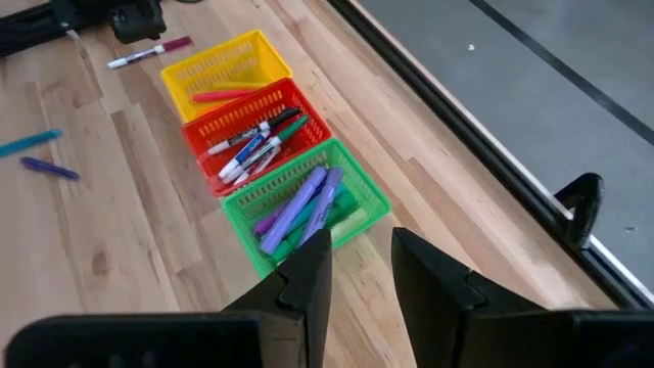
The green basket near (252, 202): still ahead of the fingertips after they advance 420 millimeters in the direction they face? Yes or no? no
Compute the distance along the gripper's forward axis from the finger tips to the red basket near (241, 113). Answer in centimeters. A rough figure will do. 34
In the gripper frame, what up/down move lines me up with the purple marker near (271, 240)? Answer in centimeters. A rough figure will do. 13 down
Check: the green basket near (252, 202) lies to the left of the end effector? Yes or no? yes
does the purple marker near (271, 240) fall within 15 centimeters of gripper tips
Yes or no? no
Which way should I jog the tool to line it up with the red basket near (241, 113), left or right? left
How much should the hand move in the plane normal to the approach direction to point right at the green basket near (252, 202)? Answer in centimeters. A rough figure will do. 10 left; 10 down
